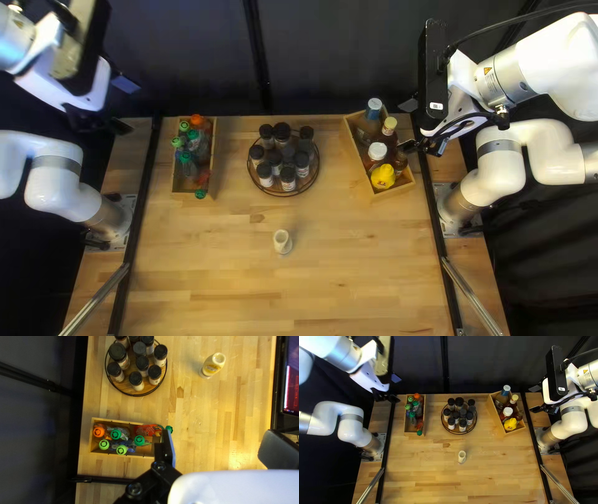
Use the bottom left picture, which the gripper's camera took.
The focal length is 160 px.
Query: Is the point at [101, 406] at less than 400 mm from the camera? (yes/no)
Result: No
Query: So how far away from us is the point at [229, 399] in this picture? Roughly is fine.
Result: Measured from the camera, the point at [229, 399] is 660 mm away.
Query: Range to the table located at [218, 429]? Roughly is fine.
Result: The distance between the lens and the table located at [218, 429] is 660 mm.
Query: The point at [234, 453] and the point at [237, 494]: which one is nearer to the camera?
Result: Checking the point at [234, 453] against the point at [237, 494], the one with less depth is the point at [237, 494].
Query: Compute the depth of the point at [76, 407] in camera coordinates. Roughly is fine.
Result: From the viewpoint of this photo, the point at [76, 407] is 911 mm away.
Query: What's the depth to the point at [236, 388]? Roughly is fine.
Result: The point at [236, 388] is at a depth of 660 mm.
